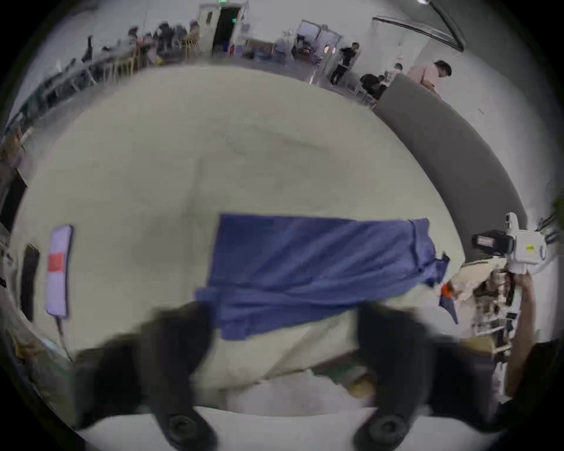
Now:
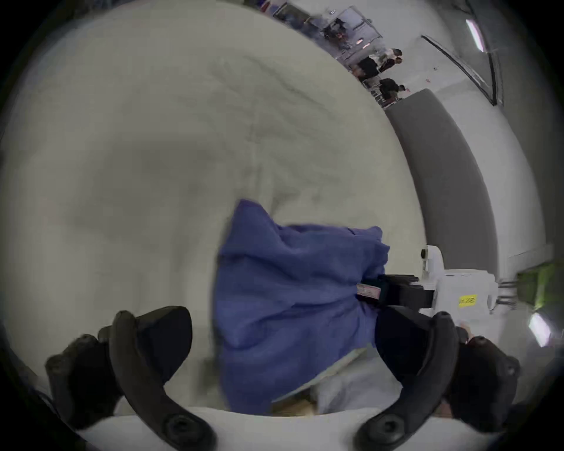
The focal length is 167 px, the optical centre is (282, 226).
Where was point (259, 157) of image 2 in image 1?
[282, 202]
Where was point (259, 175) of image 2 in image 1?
[285, 212]
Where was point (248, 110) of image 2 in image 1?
[266, 174]
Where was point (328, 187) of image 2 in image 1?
[330, 205]
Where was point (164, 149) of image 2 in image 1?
[231, 211]
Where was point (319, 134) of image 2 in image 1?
[315, 170]
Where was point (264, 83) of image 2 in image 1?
[268, 148]
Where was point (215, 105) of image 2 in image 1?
[247, 178]
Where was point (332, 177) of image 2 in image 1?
[331, 197]
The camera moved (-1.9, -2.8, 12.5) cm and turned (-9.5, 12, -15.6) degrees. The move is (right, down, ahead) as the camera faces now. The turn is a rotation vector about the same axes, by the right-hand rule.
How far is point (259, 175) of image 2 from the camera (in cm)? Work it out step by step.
In image 1: (285, 212)
Lens distortion: small
With the camera's turn undone = (285, 212) rotated by (9.5, -12, 15.6) degrees = (257, 180)
Shift in y = 180 - 175 = 5 px, too small to triangulate
Depth by eye ≈ 16.0 cm
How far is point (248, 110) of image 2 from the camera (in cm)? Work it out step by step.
In image 1: (266, 174)
Lens distortion: too large to triangulate
Depth by eye ≈ 17.1 cm
